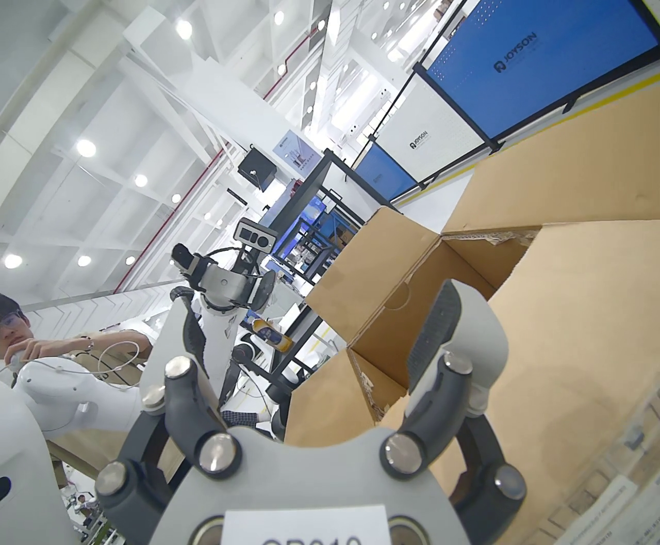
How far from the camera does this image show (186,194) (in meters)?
5.207

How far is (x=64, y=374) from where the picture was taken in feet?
1.454

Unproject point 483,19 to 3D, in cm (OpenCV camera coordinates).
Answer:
(120.8, -188.2, 161.2)

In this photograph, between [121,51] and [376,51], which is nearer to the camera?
[121,51]

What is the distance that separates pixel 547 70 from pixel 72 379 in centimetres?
297.1

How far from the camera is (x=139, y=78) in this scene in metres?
3.499

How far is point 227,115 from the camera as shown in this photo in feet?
12.137

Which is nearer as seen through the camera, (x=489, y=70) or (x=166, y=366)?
(x=166, y=366)

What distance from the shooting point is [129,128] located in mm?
3852

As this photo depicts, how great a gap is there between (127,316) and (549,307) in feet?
19.837

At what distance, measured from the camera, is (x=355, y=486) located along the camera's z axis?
2.09 inches

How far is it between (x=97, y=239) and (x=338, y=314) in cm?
542.7

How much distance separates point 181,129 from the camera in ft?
14.109

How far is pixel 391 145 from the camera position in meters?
3.508

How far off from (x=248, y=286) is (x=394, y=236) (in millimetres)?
246

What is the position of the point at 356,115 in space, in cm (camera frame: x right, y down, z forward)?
(73.0, -327.2, 502.3)

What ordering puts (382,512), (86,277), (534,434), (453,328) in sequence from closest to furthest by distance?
(382,512), (453,328), (534,434), (86,277)
